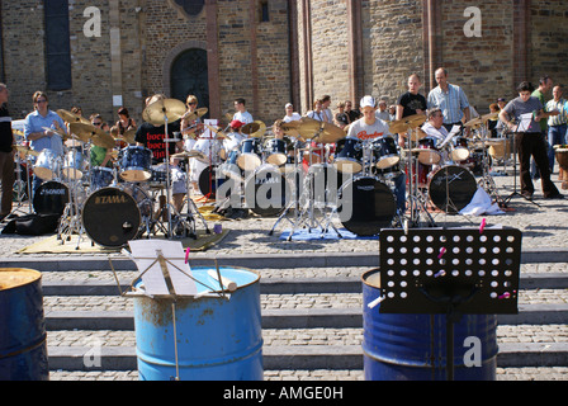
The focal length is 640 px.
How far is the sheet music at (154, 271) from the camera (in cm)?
340.2
